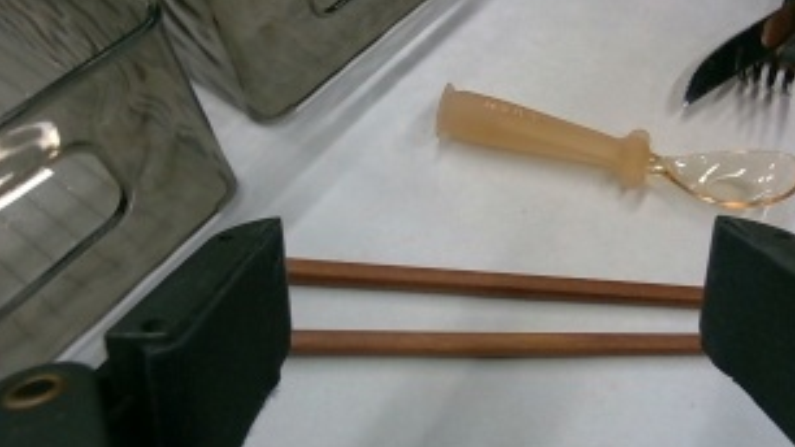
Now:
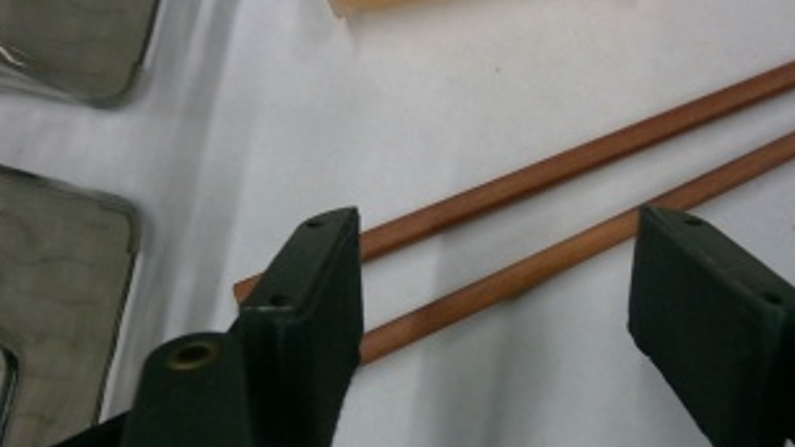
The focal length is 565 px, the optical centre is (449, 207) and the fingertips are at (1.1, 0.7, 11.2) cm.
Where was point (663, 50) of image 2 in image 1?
[641, 247]
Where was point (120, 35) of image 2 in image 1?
[293, 85]
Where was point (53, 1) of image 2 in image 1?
[274, 46]
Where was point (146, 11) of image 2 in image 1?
[316, 81]
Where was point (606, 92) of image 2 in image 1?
[591, 256]
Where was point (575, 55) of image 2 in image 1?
[579, 225]
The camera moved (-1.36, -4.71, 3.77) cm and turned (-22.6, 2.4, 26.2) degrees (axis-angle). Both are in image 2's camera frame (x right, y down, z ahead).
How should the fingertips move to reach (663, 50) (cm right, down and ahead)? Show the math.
Match in image 1: (641, 247)
Lens distortion: small
Corrected for the turn = (641, 247) rotated by (22.6, -2.4, -26.2) degrees = (575, -66)
Parallax in y = -66 - 50 = -116 px
Pixels from centre = -66 - 207 = -273 px
Depth = (focal length × move down - pixels from centre × move ahead) / parallax = (565 × (-4.71) - (-273) × 3.77) / (-116) = (-2661.15 - (-1029.21)) / (-116) = -1631.94 / (-116) = 14.1 cm
Right of the camera = (x - centre x) × depth / focal length = (663 - 449) × 14.1 / 565 = 5.3 cm
Down from the camera = (y - centre y) × depth / focal length = (50 - 207) × 14.1 / 565 = -3.9 cm
Offset = (right, down, depth) - fingertips = (5.3, -3.9, 14.1) - (1.1, 0.7, 11.2) = (4.2, -4.6, 2.9) cm
Between the fingers? no
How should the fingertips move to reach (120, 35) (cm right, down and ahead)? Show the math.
Match in image 1: (293, 85)
Lens distortion: small
Corrected for the turn = (293, 85) rotated by (22.6, -2.4, -26.2) degrees = (141, -69)
Parallax in y = -69 - 35 = -104 px
Pixels from centre = -69 - 207 = -276 px
Depth = (focal length × move down - pixels from centre × move ahead) / parallax = (565 × (-4.71) - (-276) × 3.77) / (-104) = (-2661.15 - (-1040.52)) / (-104) = -1620.63 / (-104) = 15.6 cm
Right of the camera = (x - centre x) × depth / focal length = (120 - 449) × 15.6 / 565 = -9.1 cm
Down from the camera = (y - centre y) × depth / focal length = (35 - 207) × 15.6 / 565 = -4.7 cm
Offset = (right, down, depth) - fingertips = (-9.1, -4.7, 15.6) - (1.1, 0.7, 11.2) = (-10.2, -5.4, 4.4) cm
Between the fingers? no
